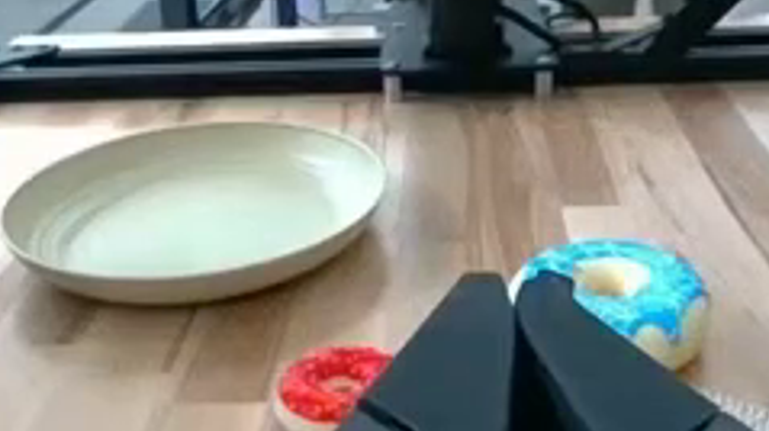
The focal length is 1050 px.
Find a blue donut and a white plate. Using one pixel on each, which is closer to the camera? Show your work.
Blue donut: at (645, 297), depth ≈ 42.3 cm
White plate: at (185, 217), depth ≈ 58.0 cm
Depths: 42.3 < 58.0
Closer to the camera: blue donut
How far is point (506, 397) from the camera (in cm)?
7.8
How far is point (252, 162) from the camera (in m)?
0.644
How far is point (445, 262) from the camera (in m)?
0.529
